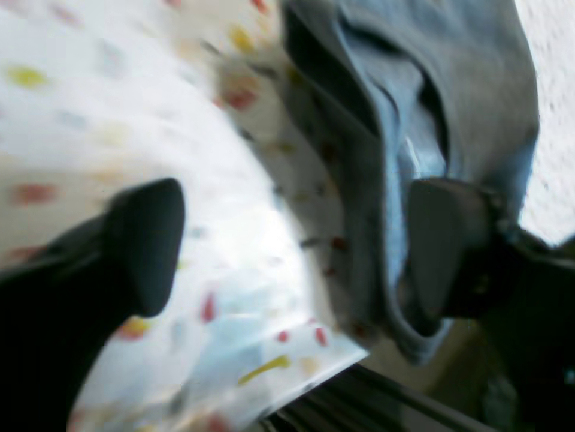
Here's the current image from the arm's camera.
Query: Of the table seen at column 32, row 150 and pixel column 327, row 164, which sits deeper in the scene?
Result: pixel column 327, row 164
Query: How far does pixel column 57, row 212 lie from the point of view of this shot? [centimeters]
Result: 13.0 cm
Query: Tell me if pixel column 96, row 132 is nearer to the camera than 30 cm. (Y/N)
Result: Y
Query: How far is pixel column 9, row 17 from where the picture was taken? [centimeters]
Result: 12.5 cm
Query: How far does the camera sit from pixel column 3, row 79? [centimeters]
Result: 12.3 cm
